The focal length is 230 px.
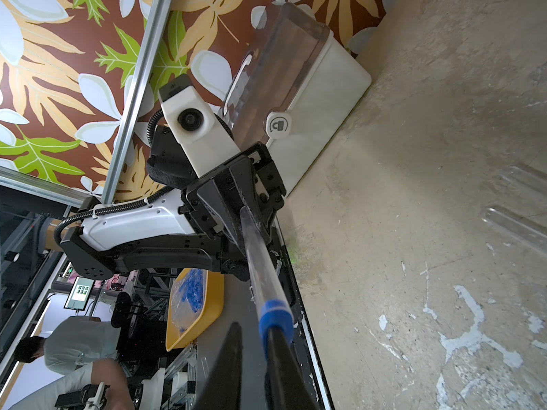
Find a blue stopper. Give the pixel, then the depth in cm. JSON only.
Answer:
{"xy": [275, 313], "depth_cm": 9.5}

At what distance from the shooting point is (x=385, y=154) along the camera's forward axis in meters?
0.40

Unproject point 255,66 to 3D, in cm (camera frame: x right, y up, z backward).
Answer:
(-3.3, 23.0, -40.8)

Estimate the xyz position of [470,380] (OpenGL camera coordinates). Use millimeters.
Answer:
(188, -158, -242)

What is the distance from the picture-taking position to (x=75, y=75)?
468mm

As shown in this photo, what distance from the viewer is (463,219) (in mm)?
287

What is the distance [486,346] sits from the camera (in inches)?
9.48

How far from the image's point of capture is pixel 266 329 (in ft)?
0.29

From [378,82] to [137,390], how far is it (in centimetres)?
119.1

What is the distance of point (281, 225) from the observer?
0.58 meters

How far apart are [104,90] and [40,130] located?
0.638 feet

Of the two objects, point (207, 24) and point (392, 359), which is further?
point (207, 24)

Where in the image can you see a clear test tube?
(258, 255)

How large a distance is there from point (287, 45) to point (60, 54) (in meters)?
0.47

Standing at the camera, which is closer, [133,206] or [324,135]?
[133,206]

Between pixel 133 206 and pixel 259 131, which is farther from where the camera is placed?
pixel 259 131

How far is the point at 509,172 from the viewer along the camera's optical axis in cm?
26.7

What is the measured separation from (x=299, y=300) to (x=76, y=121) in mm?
650

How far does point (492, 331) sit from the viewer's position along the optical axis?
0.789 feet
